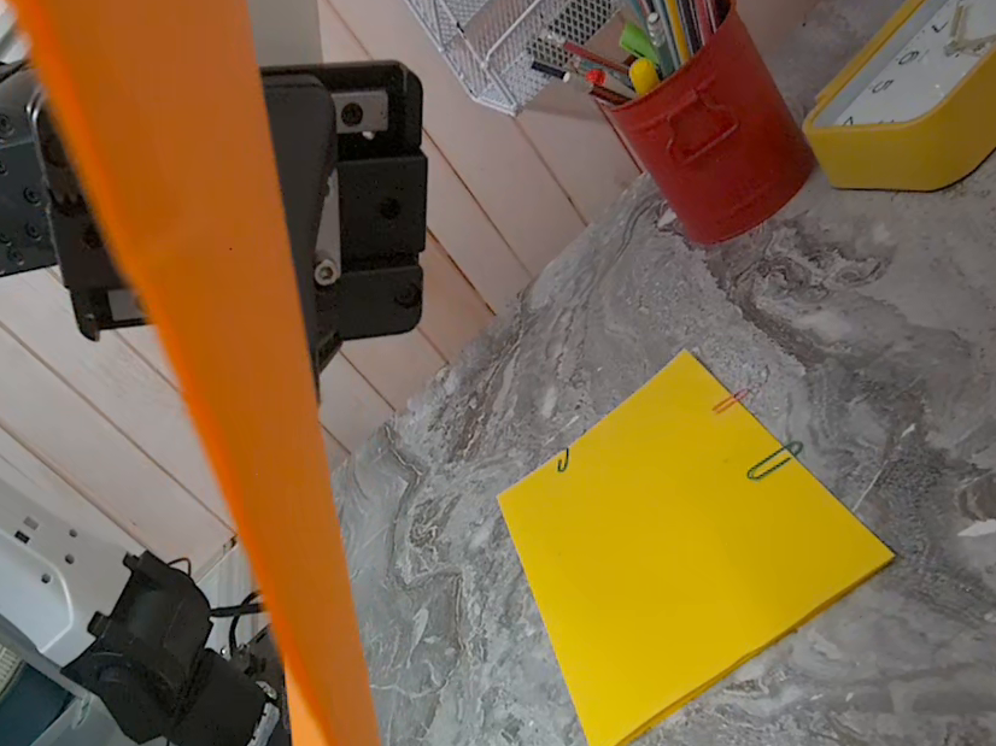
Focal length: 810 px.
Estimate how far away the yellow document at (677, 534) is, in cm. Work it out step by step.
Real size ≈ 15.2 cm
Opposite edges: (546, 628), (793, 452)
Apparent size = √((793 - 546)² + (628 - 452)²) = 303 px
Depth = focal length · real size / apparent size = 810 · 15.2 / 303 = 40.6 cm
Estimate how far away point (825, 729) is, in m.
0.307
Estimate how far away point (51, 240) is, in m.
0.297
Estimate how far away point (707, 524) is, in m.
0.410
